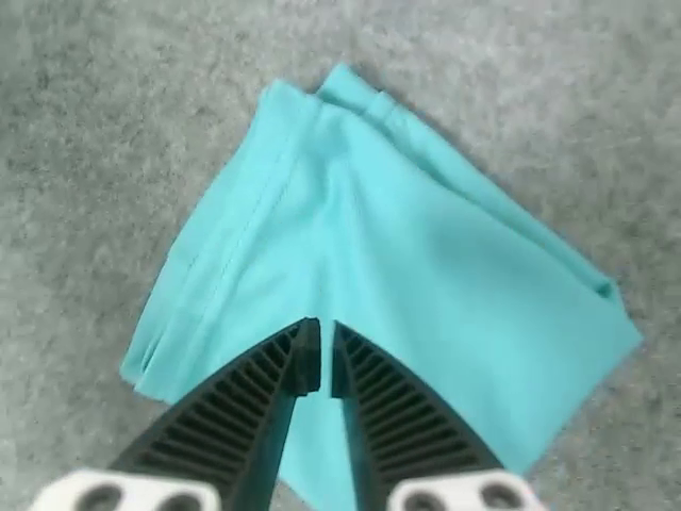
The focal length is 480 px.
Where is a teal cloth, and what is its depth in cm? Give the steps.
Location: (344, 215)
Opposite edges: (200, 201), (553, 436)
Span in pixels = sqrt((553 - 200)**2 + (436 - 201)**2) = 424 px
Physical span ~ 18.0 cm
Depth = focal length * physical span / span in pixels = 480 * 18.0 / 424 = 20.4 cm
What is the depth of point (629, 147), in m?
0.20
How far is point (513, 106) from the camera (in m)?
0.20
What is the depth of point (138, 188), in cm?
21.0
